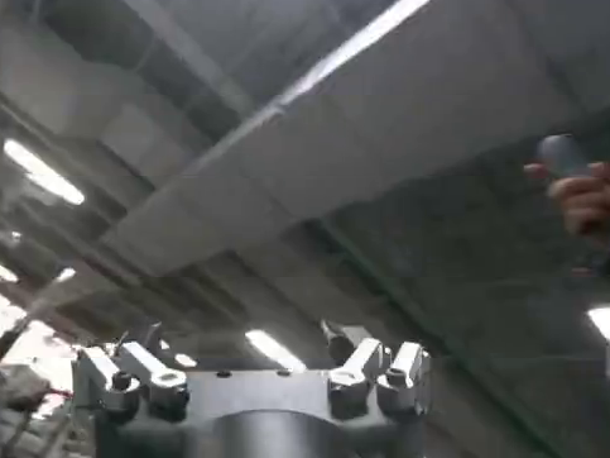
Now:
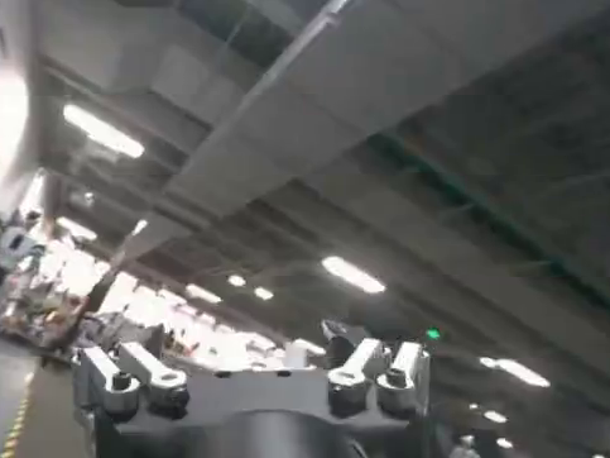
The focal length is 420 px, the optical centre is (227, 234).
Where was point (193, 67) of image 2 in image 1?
[146, 128]
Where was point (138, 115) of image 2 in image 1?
[83, 163]
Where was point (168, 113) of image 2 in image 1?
[114, 166]
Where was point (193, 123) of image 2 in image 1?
[138, 180]
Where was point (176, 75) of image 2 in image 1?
[128, 132]
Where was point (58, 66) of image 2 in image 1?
[9, 102]
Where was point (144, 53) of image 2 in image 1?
[100, 106]
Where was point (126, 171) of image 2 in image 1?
[61, 216]
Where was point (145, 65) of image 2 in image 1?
[99, 117]
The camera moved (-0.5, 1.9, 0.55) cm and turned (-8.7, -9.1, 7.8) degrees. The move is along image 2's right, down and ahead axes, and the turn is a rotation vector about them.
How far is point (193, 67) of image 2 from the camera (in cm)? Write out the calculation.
In image 1: (146, 128)
Lens distortion: small
With the camera's turn undone = (146, 128) rotated by (8.7, 9.1, -7.8) degrees = (193, 68)
Disparity in y = 68 − 67 = 1 px, too small to triangulate
Depth by eye ≈ 470.7 cm
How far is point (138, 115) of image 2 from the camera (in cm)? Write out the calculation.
In image 1: (83, 163)
Lens distortion: small
With the camera's turn undone = (83, 163) rotated by (8.7, 9.1, -7.8) degrees = (138, 116)
Disparity in y = 116 − 115 = 1 px, too small to triangulate
Depth by eye ≈ 600.0 cm
